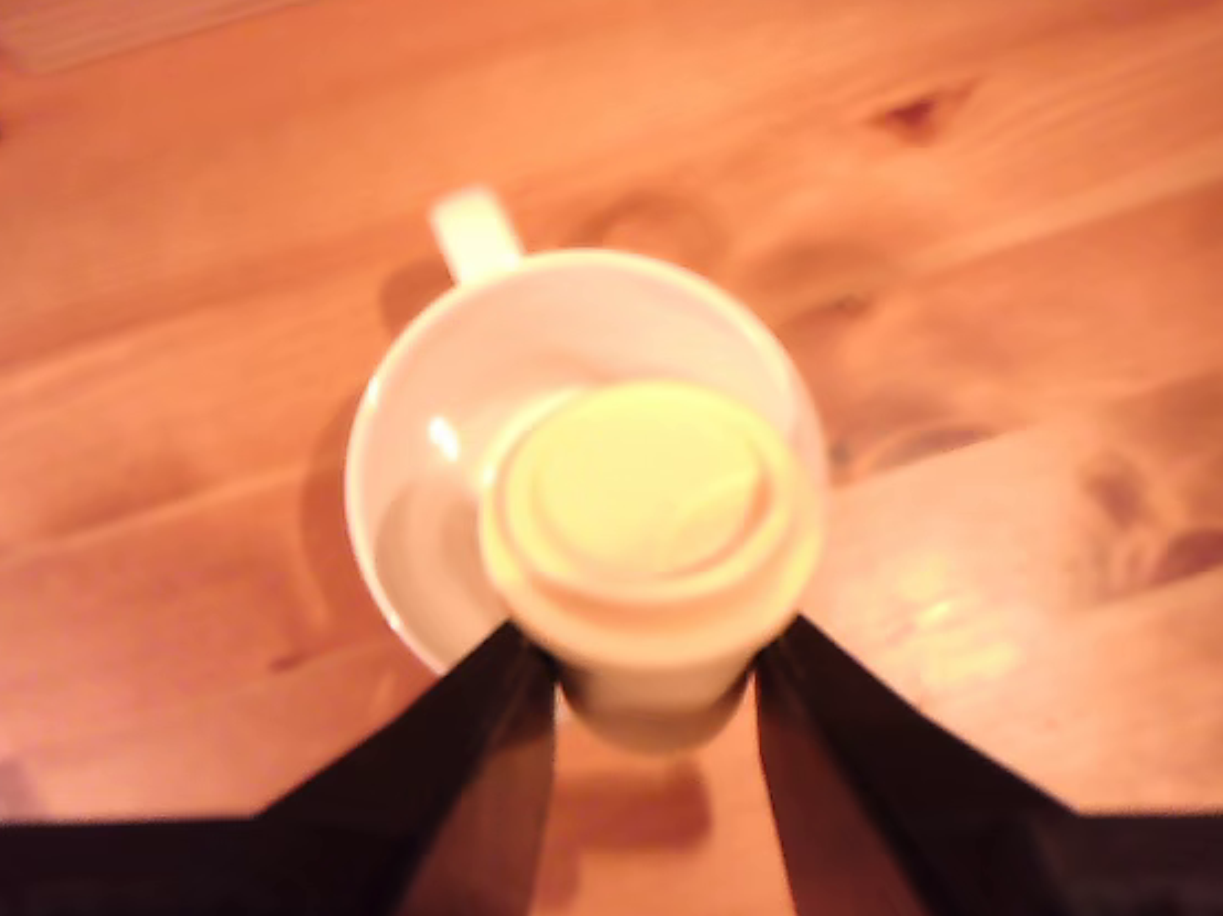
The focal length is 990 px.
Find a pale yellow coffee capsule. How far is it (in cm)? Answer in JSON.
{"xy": [654, 526], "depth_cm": 9.2}
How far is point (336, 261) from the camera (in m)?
0.270
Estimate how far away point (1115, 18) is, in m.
0.285
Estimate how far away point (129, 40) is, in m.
0.282
